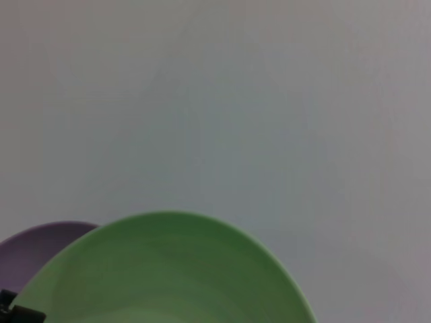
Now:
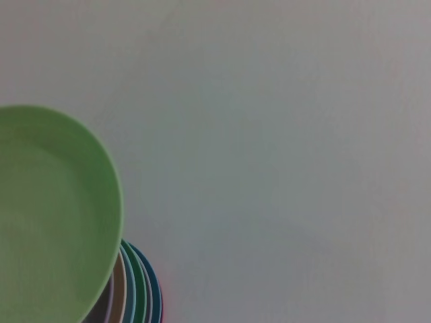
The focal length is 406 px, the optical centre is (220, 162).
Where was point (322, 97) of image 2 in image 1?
[351, 105]
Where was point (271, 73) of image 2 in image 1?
[297, 82]
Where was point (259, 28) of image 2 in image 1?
[282, 35]
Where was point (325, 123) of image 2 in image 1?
[356, 132]
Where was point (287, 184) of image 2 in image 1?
[320, 196]
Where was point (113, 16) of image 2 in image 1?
[133, 28]
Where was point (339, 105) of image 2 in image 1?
[369, 112]
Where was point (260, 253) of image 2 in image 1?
[297, 268]
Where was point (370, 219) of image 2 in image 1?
[407, 230]
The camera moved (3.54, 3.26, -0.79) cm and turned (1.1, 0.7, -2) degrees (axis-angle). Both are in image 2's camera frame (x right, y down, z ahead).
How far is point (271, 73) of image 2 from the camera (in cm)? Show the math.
In image 1: (297, 82)
Lens distortion: small
Corrected for the turn = (297, 82) rotated by (-1.1, -0.7, 2) degrees = (294, 93)
Shift in x = 294 − 271 = 23 px
Pixels from centre = 294 − 220 = 74 px
Depth = (focal length × move right − pixels from centre × move ahead) ÷ shift = (406 × 3.54 − 74 × (-0.79)) ÷ 23 = (1437.24 − (-58.46)) ÷ 23 = 1495.7 ÷ 23 = 65.0 cm
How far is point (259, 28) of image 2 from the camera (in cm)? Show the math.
In image 1: (282, 35)
Lens distortion: small
Corrected for the turn = (282, 35) rotated by (-1.1, -0.7, 2) degrees = (281, 46)
Shift in x = 281 − 259 = 22 px
Pixels from centre = 281 − 220 = 61 px
Depth = (focal length × move right − pixels from centre × move ahead) ÷ shift = (406 × 3.54 − 61 × (-0.79)) ÷ 22 = (1437.24 − (-48.19)) ÷ 22 = 1485.43 ÷ 22 = 67.5 cm
